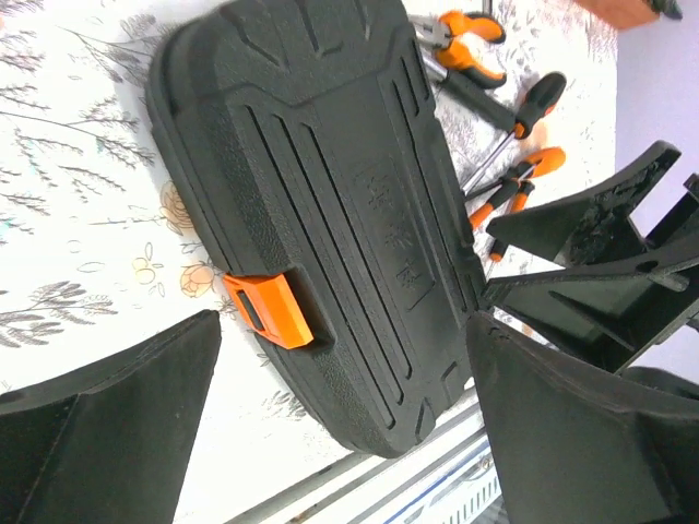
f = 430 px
Q1. What is the distance between the camera and the spot at (390, 356) in inches?
A1. 8.7 inches

Q2. Say the depth of the spot at (622, 359). In inches, please.
A2. 8.6 inches

Q3. Find the distance between the spot at (602, 329) and the camera. In inches, please.
A3. 8.6 inches

Q4. Measure the spot at (28, 54) to the spot at (209, 455), straight line. In inches, please.
A4. 8.1 inches

Q5. I need to know which of the spot at (298, 255) and the spot at (209, 455) is farther from the camera.
A5. The spot at (209, 455)

